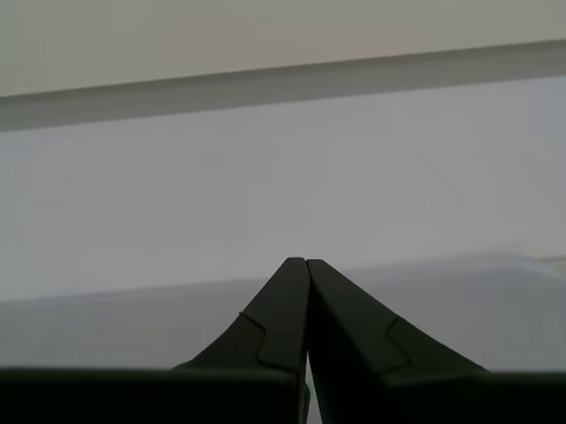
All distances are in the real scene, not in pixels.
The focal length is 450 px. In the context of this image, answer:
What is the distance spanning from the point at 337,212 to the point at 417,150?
123 mm

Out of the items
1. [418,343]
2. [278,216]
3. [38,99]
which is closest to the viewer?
[418,343]

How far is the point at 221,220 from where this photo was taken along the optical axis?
57.3 cm

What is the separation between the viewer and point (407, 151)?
54.3 centimetres

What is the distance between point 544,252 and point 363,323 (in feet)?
2.135

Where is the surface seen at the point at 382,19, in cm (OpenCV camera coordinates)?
(9.6, -18.5, 42.7)

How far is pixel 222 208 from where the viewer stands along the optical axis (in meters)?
0.566

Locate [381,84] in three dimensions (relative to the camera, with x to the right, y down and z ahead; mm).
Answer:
(110, -143, 502)

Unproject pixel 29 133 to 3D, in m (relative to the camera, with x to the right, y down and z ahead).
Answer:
(-0.292, -0.091, 0.502)

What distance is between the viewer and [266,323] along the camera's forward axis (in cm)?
7.1

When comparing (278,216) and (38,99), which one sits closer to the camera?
(38,99)

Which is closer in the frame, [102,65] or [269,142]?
[102,65]

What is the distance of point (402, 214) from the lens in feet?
1.921

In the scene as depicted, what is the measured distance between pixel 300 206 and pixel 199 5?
10.44 inches

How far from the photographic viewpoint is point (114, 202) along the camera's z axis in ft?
1.816

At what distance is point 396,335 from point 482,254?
60.8 centimetres

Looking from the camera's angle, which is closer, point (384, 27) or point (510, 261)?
point (384, 27)

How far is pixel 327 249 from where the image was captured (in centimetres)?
60.3

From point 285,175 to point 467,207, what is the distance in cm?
24.0

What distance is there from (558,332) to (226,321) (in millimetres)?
379

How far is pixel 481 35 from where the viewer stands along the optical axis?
1.444ft

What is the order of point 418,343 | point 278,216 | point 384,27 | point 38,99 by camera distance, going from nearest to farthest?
point 418,343 < point 384,27 < point 38,99 < point 278,216

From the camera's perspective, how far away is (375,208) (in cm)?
58.0
